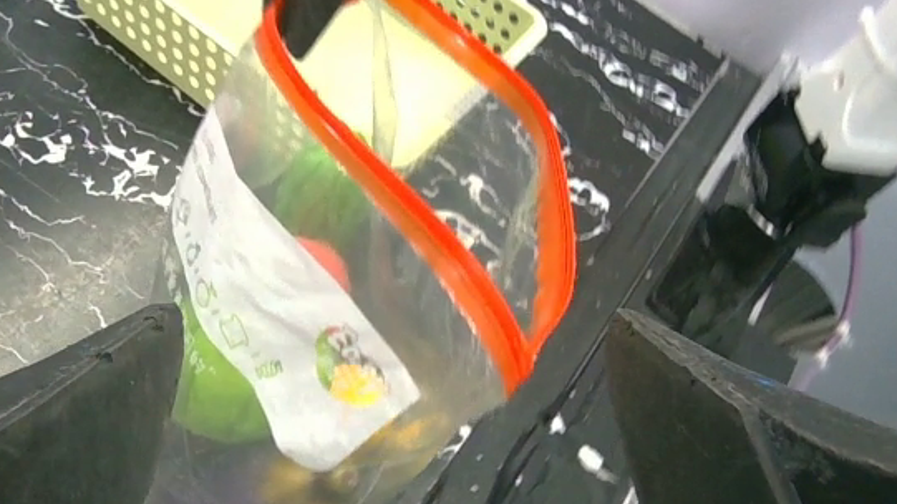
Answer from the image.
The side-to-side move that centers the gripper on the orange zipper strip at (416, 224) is 6 millimetres right.
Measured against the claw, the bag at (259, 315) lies left.
